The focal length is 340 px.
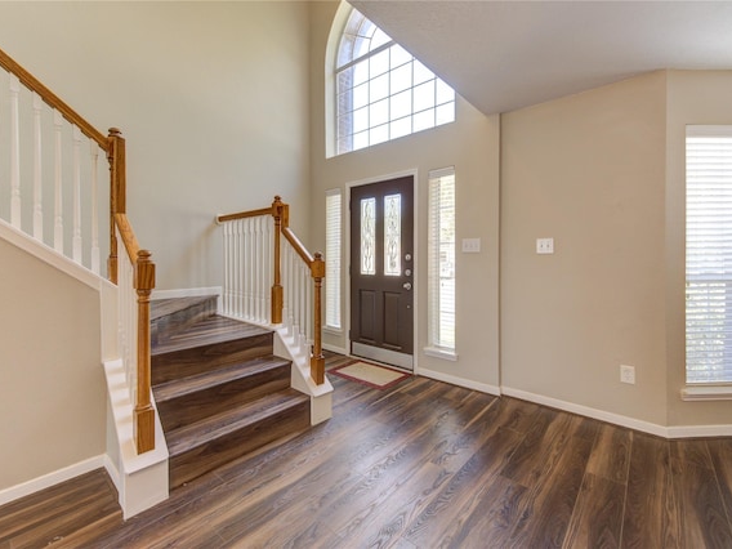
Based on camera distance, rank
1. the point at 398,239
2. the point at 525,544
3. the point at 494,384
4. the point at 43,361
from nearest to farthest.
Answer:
1. the point at 525,544
2. the point at 43,361
3. the point at 494,384
4. the point at 398,239

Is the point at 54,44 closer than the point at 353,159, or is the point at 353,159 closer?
the point at 54,44

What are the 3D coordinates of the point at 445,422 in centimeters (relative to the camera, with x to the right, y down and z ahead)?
(58, 108, 247)

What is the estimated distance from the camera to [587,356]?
2557 millimetres

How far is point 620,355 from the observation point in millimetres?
2426

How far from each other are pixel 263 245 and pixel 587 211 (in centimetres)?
257

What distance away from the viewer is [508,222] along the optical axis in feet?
9.54

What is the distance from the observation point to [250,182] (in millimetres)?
3778

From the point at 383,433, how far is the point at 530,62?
8.48 ft

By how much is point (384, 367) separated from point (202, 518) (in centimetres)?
227

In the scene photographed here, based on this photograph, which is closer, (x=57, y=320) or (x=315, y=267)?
(x=57, y=320)

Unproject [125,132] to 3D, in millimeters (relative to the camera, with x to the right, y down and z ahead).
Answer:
(-2055, -1219, 2896)

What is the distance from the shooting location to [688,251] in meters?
2.31

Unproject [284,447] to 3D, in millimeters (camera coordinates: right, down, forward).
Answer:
(-514, 1091, 2129)

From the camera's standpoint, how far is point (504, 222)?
2.92 meters

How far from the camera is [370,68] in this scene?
4.00 m

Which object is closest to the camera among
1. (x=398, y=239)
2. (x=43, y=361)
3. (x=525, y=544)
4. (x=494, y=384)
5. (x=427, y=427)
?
(x=525, y=544)

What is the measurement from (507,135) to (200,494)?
3293mm

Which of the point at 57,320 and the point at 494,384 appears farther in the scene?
the point at 494,384

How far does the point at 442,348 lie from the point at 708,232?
213 cm

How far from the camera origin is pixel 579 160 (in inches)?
100

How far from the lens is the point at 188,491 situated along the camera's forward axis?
1.73 meters

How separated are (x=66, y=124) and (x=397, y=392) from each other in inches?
136
